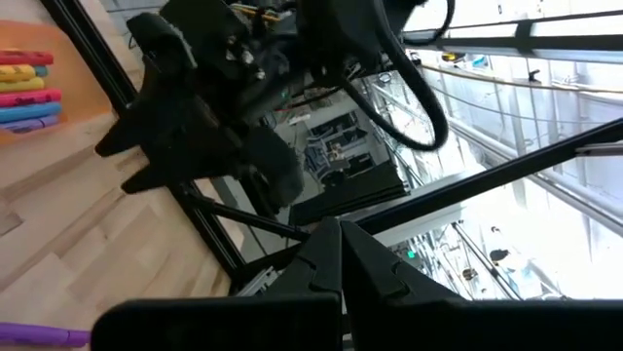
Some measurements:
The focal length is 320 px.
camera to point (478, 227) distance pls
443 cm
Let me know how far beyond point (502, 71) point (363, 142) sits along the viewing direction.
135 cm
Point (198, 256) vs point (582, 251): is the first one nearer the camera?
yep
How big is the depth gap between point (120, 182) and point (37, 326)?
22 cm
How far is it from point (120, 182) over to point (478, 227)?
476 cm
